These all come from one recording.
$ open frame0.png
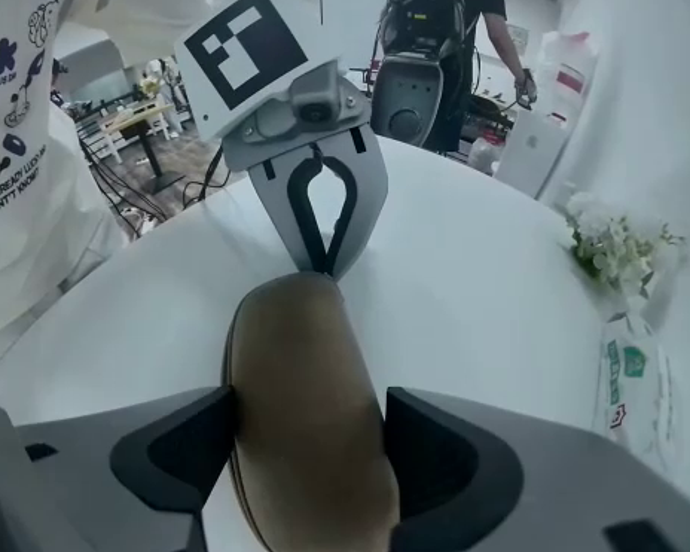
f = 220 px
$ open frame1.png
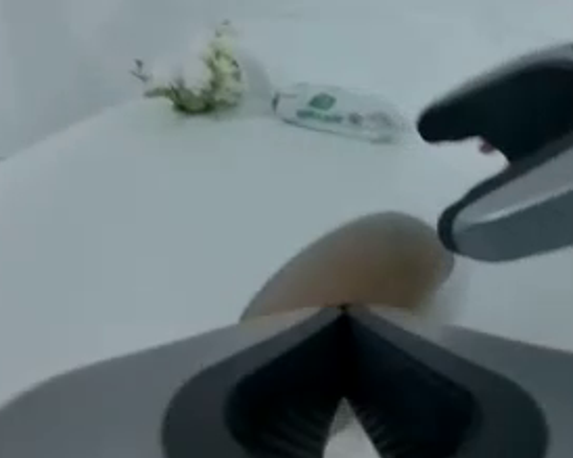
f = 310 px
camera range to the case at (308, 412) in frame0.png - 7 cm
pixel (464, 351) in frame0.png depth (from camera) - 16 cm
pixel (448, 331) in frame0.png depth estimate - 17 cm
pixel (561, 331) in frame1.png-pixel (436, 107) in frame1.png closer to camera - Pixel (436, 107) in frame1.png
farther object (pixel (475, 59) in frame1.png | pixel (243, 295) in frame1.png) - Pixel (475, 59) in frame1.png
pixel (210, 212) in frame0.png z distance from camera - 24 cm
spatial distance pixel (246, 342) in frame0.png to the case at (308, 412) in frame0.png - 4 cm
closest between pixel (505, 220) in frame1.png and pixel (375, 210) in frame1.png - Pixel (505, 220) in frame1.png
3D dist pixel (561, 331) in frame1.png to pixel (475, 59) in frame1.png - 41 cm
